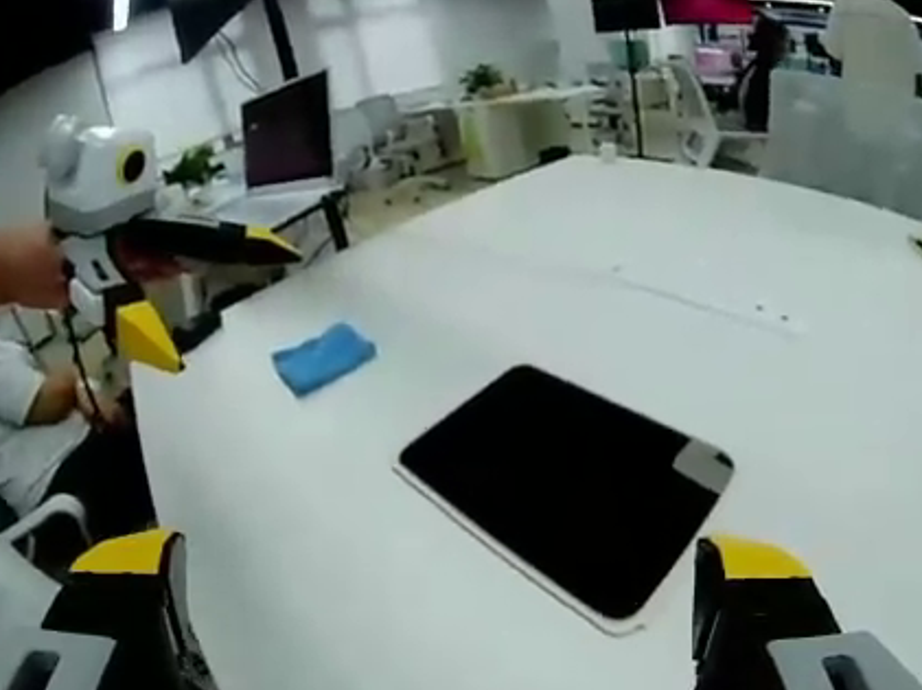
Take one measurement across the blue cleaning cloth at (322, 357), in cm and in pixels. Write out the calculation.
Actual size ~ 10.6 cm
Opposite edges: (280, 378), (363, 337)
Size in the image = sqrt((363 - 280)**2 + (378 - 337)**2) = 93 px
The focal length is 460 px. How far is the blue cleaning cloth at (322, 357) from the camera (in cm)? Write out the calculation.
Depth = focal length * actual size / size in the image = 460 * 10.6 / 93 = 52.4 cm
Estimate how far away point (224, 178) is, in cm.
251.4
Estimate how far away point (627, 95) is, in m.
3.469
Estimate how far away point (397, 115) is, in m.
3.869
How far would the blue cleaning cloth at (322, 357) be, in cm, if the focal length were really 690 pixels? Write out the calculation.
Depth = focal length * actual size / size in the image = 690 * 10.6 / 93 = 78.6 cm
